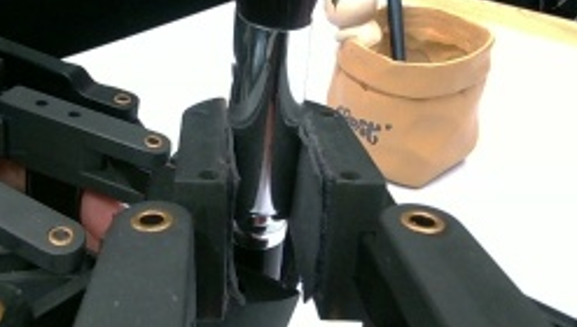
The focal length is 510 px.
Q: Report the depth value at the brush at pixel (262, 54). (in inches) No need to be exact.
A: Close to 3 in.
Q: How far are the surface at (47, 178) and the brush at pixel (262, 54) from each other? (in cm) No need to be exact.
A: I get 9 cm.
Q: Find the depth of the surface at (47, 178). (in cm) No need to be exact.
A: Roughly 14 cm from the viewpoint.
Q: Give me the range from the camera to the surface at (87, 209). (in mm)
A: Roughly 141 mm from the viewpoint.
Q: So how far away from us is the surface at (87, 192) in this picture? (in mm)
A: Somewhere near 141 mm.
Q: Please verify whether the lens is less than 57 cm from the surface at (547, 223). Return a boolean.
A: true
